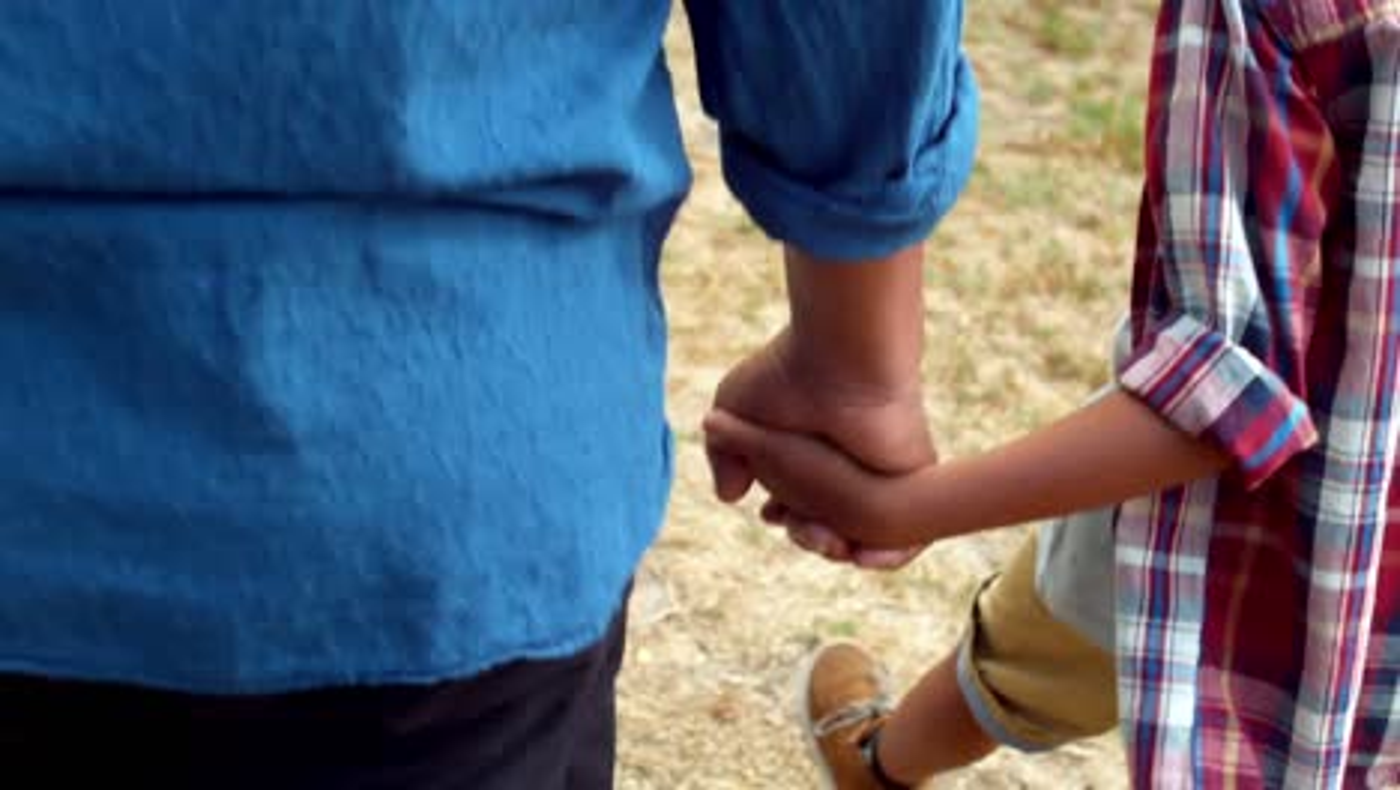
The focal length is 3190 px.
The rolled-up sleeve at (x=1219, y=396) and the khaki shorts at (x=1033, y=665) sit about 1.5 feet from each other.
